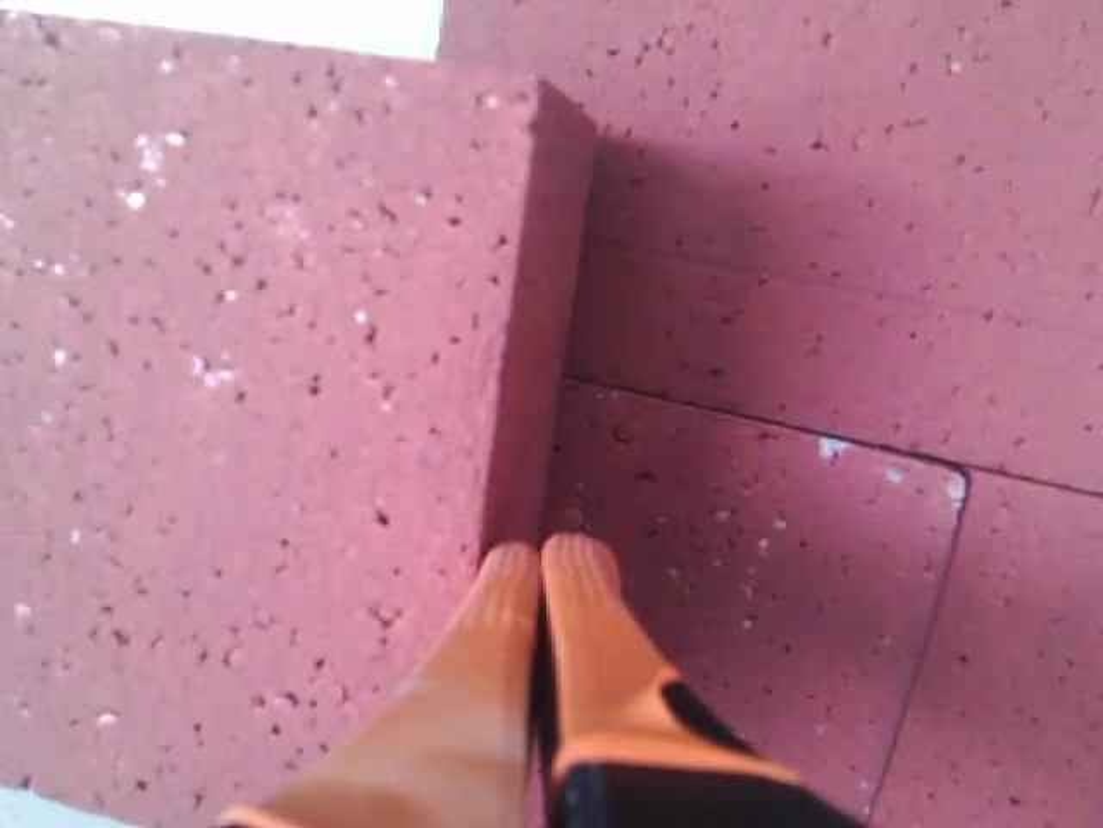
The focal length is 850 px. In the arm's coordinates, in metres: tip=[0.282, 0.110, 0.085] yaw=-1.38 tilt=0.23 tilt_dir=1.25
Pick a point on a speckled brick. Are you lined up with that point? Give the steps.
Speckled brick: at (288, 263)
Spot straight below the gripper: (592, 483)
Offset right in the image ~ -0.039 m
Offset up in the image ~ 0.046 m
Image right, in the arm's axes = (cos(yaw), sin(yaw)) = (cos(-1.38), sin(-1.38)) = (0.190, -0.982)
Image up, in the arm's axes = (-sin(yaw), cos(yaw)) = (0.982, 0.190)
Move = offset right * image right + offset up * image up = -0.039 * (0.190, -0.982) + 0.046 * (0.982, 0.190) = (0.038, 0.047) m
Goal = tip + move = (0.282, 0.110) + (0.038, 0.047) = (0.320, 0.157) m
Distance to move = sqrt(0.038**2 + 0.047**2) = 0.060 m
Lined up (within 0.02 m)? 0.060 >= 0.02, so no
